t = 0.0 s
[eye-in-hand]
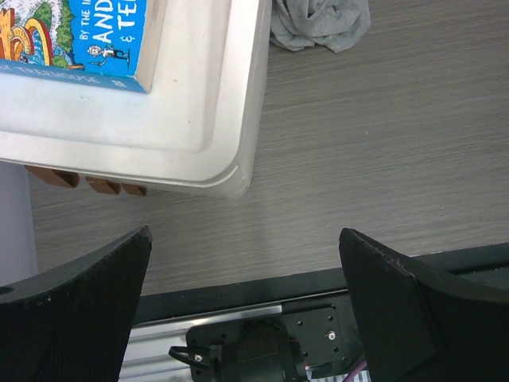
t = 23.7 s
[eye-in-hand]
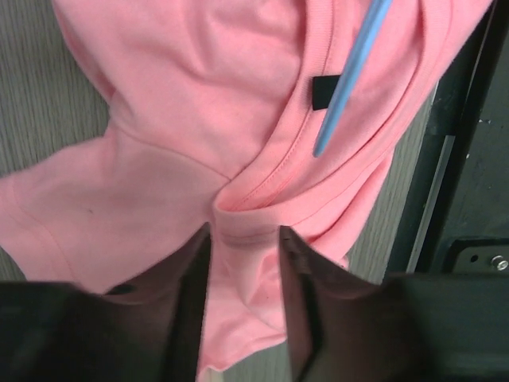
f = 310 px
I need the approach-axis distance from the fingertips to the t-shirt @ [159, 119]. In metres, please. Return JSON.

{"value_m": 0.033}

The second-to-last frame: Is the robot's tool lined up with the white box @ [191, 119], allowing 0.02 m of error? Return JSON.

{"value": false}

